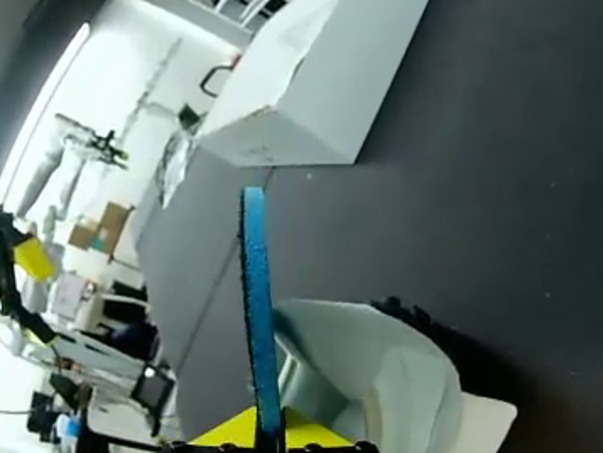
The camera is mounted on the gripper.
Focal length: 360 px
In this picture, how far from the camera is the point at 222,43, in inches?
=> Around 179.3 in
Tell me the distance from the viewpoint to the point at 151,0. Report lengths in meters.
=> Around 4.000 m
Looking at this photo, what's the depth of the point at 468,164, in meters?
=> Around 0.235 m
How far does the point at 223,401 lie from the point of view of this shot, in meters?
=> Around 0.356 m
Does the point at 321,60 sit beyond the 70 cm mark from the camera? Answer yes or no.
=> No
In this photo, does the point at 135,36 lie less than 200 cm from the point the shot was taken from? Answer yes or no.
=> No
